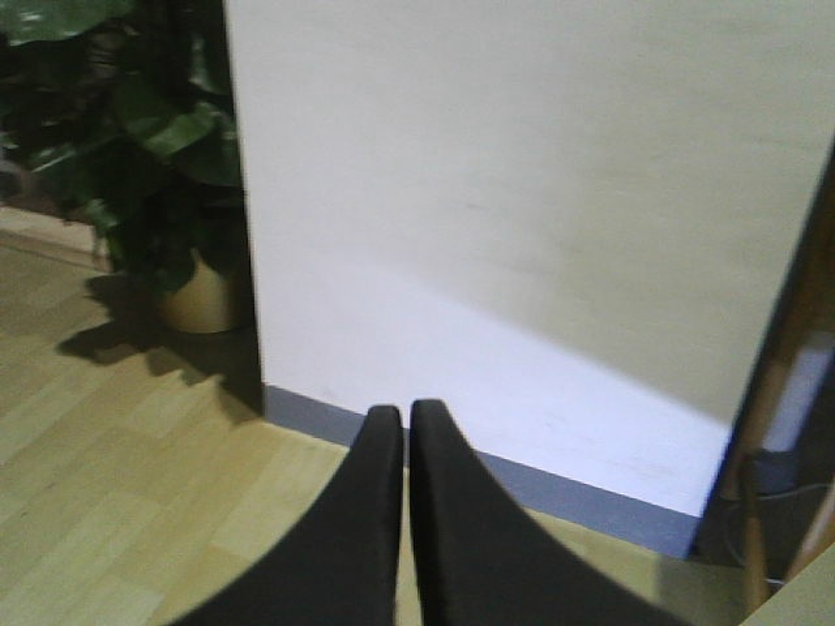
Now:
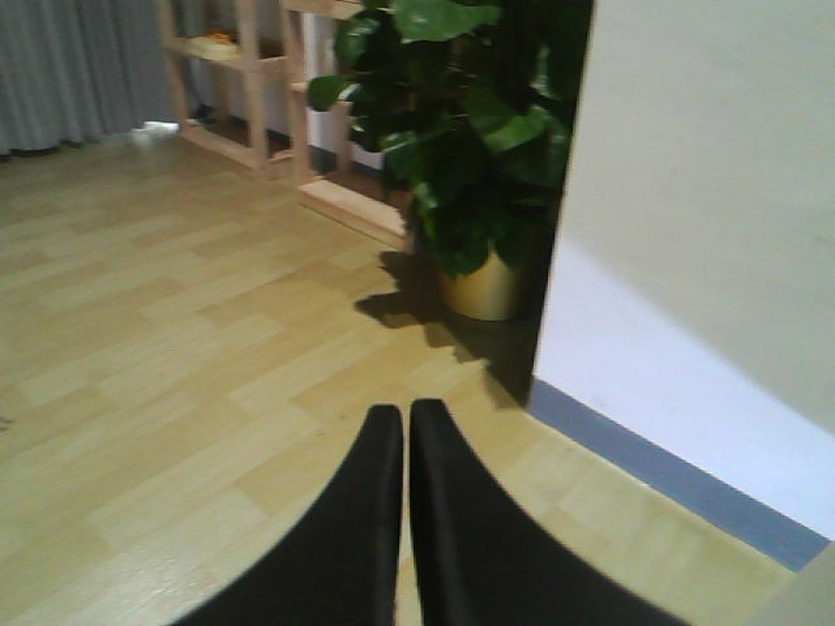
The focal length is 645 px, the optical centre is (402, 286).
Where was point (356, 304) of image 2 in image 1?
[59, 347]
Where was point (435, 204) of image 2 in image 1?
[114, 221]
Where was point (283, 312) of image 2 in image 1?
out of view
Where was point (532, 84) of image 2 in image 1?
[192, 79]
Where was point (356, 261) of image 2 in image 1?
[56, 295]
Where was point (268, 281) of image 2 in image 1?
out of view
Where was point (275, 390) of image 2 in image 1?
out of view
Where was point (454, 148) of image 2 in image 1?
[124, 156]
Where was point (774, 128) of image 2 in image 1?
[412, 105]
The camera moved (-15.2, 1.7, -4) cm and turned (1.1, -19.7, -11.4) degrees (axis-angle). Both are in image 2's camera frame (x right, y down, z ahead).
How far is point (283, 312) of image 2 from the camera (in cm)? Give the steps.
Same point in image 1: out of view, so can't triangulate
Estimated depth ~ 193.3 cm
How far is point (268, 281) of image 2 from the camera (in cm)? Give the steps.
Same point in image 1: out of view, so can't triangulate
Estimated depth ~ 208.8 cm
